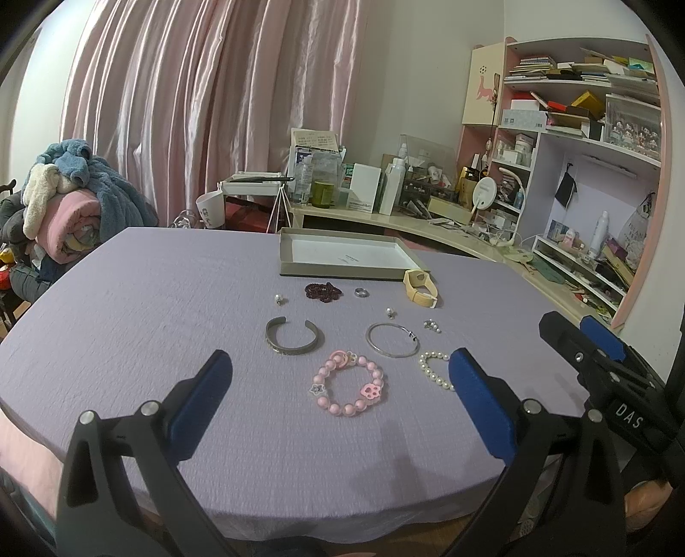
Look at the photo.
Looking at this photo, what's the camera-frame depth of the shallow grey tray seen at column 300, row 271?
about 0.457 m
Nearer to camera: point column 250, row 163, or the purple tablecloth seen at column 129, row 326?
the purple tablecloth seen at column 129, row 326
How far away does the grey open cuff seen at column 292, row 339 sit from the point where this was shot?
about 0.320 m
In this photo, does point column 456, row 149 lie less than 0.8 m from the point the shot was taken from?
no
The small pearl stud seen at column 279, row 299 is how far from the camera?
about 0.382 m
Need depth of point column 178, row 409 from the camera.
about 0.063 m
